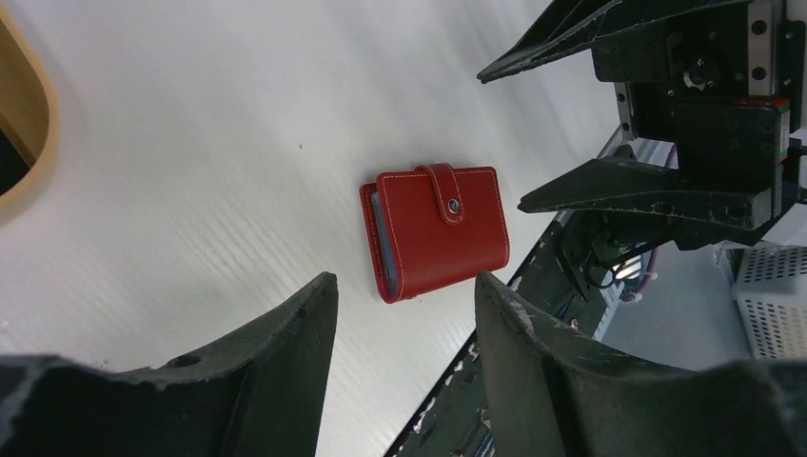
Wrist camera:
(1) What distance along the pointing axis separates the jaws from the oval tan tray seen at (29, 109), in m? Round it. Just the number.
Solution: 0.04
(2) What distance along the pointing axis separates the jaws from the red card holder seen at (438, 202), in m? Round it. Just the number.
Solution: 0.10
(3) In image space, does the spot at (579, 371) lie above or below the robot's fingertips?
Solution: below
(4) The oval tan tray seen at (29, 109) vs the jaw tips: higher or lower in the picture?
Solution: higher
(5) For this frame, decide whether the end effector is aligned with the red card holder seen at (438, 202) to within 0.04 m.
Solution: no
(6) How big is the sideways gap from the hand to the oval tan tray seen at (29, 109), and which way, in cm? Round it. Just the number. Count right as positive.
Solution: -13
